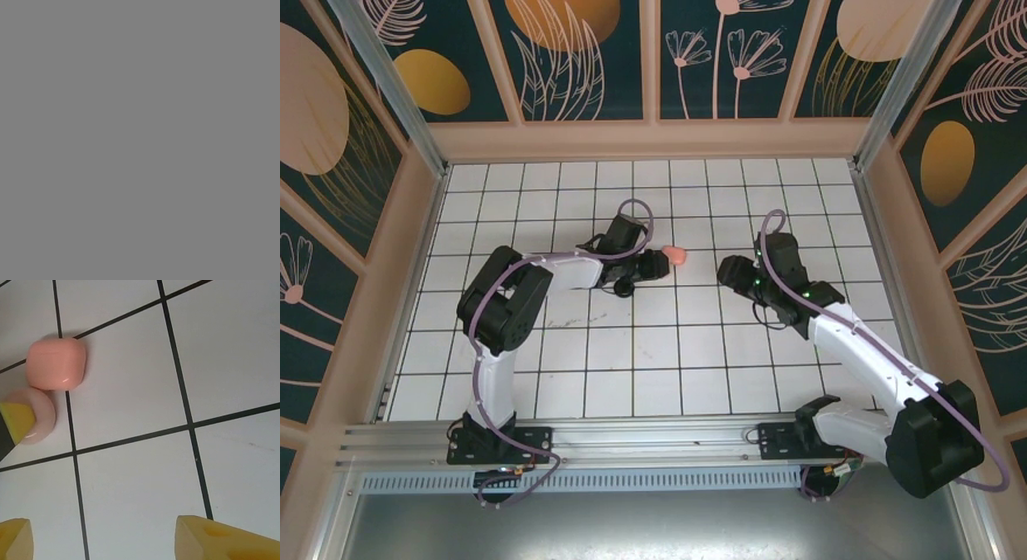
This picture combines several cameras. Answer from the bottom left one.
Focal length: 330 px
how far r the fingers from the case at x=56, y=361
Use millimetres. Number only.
199
